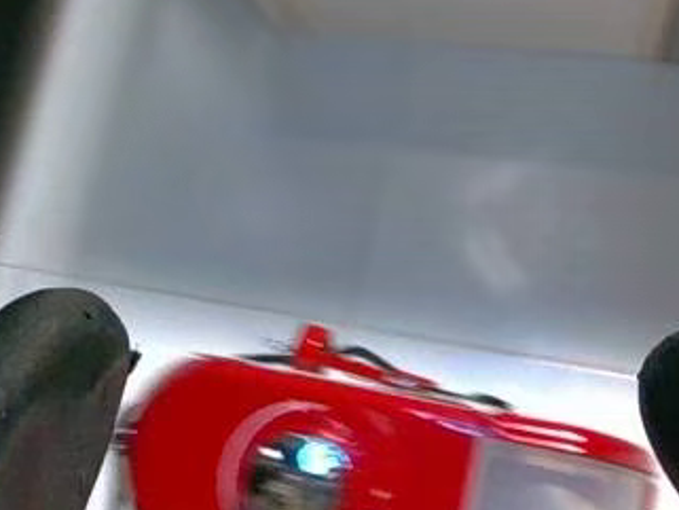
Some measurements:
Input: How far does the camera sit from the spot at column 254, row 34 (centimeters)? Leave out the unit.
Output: 74.9
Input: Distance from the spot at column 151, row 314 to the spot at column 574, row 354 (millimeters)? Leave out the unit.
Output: 333
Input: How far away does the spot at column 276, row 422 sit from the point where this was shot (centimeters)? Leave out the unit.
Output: 39.7
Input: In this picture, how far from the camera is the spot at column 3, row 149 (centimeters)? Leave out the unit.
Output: 72.5
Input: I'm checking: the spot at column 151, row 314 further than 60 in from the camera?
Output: no
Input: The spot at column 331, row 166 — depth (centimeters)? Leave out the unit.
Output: 70.3
